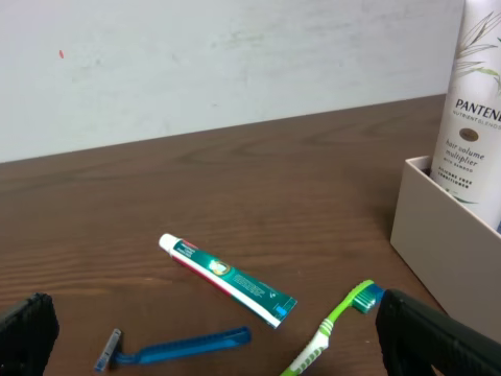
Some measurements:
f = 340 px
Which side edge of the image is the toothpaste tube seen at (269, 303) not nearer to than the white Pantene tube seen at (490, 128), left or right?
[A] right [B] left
[A] right
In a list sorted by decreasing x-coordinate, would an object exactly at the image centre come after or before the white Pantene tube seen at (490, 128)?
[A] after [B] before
[A] after
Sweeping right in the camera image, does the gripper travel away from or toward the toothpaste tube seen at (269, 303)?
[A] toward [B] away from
[A] toward
